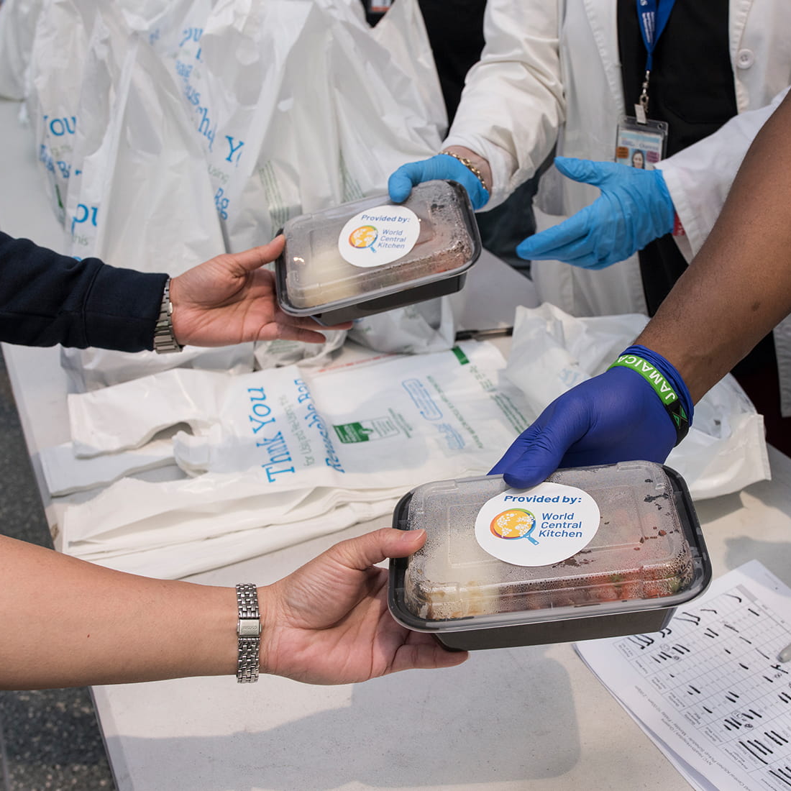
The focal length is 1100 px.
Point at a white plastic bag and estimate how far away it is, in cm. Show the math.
Pixel: (287, 449)
Endpoints: (66, 512), (518, 398)
Apparent size = √((518 − 66)² + (512 − 398)²) = 466 px
Physical size ≈ 41.7 cm
Distance from the camera = focal length × physical size / apparent size = 1100 × 41.7 / 466 = 98.4 cm
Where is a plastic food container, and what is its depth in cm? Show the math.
Pixel: (533, 530)
Endpoints: (390, 574), (703, 541)
Apparent size = √((703 − 390)² + (574 − 541)²) = 315 px
Physical size ≈ 19.1 cm
Distance from the camera = focal length × physical size / apparent size = 1100 × 19.1 / 315 = 66.7 cm
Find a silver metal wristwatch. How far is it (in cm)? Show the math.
Pixel: (247, 633)
Endpoints: (247, 582), (249, 682)
Apparent size = √((249 − 247)² + (682 − 582)²) = 100 px
Physical size ≈ 6.5 cm
Distance from the camera = focal length × physical size / apparent size = 1100 × 6.5 / 100 = 71.5 cm
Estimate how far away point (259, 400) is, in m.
1.02
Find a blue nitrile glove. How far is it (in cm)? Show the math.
Pixel: (605, 420)
Endpoints: (490, 472), (684, 383)
Apparent size = √((684 − 490)² + (472 − 383)²) = 213 px
Physical size ≈ 15.1 cm
Distance from the camera = focal length × physical size / apparent size = 1100 × 15.1 / 213 = 78.0 cm
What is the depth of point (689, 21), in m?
1.08
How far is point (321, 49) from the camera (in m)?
1.10
